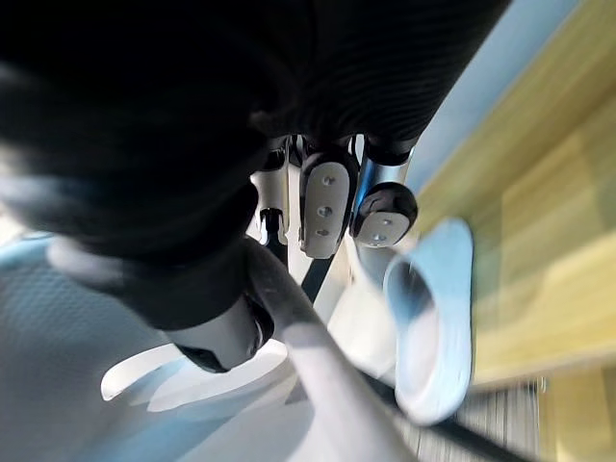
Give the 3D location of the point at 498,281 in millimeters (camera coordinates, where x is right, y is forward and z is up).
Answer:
(146, 215, -28)

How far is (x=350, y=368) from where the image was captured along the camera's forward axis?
0.072 meters

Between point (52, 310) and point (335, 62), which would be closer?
point (335, 62)

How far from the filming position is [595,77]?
0.663 ft

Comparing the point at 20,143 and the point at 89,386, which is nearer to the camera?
the point at 20,143

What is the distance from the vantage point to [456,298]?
0.791 ft

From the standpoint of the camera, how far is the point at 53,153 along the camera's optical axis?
3.9 cm

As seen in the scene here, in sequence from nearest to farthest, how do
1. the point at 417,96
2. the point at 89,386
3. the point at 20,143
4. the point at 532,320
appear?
the point at 20,143, the point at 417,96, the point at 89,386, the point at 532,320

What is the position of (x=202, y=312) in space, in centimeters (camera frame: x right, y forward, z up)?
(-2.4, 7.2, -1.7)

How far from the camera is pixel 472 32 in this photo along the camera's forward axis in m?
0.043

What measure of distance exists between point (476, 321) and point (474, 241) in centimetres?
7.9

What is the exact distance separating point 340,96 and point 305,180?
0.123 feet

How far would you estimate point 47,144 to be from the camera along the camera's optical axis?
38mm

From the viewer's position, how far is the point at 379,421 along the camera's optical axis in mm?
60

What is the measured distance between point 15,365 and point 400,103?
137 millimetres

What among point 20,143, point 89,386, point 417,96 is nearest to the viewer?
point 20,143

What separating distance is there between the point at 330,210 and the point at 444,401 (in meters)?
0.198

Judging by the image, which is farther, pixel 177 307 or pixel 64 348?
pixel 64 348

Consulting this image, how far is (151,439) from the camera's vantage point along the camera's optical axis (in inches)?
4.31

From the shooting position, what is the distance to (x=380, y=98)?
6.3 centimetres

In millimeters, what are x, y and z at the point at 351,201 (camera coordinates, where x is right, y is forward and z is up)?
(19, 105, 15)

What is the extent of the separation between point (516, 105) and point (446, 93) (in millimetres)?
240

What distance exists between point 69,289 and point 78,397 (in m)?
0.048
